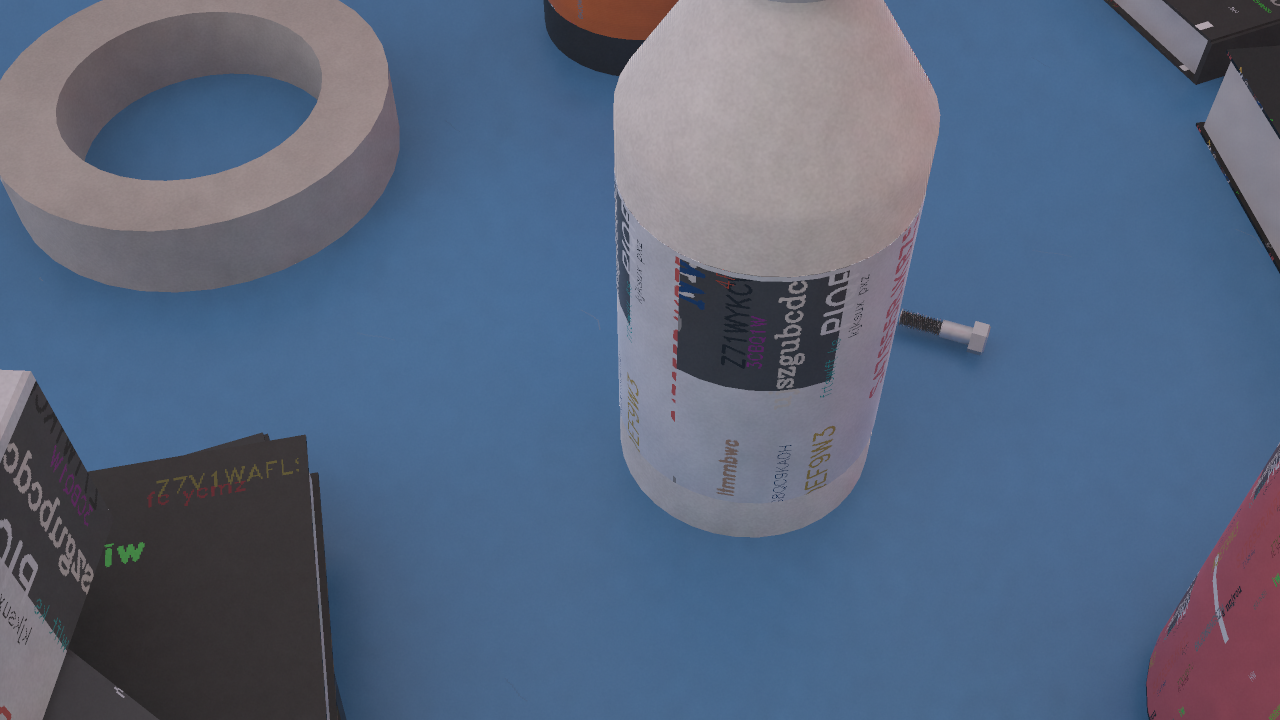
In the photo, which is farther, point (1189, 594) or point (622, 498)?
point (622, 498)

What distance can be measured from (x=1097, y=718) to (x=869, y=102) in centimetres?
14.9

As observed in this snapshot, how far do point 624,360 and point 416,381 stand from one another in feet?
0.242

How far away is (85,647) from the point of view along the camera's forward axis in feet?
0.874

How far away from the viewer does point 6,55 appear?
441mm

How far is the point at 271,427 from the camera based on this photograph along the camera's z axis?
345 millimetres

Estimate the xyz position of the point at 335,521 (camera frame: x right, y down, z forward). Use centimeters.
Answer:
(-7.4, 3.9, 32.7)

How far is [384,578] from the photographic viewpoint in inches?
12.46

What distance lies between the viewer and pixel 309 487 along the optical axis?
0.291 metres

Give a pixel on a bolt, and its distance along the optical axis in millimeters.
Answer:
(949, 330), 357 millimeters

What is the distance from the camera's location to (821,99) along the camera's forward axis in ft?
0.768

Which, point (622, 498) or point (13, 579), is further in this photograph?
point (622, 498)

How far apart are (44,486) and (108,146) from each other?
0.681 feet

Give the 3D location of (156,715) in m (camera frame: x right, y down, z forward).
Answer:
(-0.093, 0.068, 0.257)

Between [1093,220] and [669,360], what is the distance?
0.171 metres

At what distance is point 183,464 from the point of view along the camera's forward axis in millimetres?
294

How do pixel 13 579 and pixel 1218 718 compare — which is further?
pixel 1218 718

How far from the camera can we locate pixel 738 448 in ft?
0.970
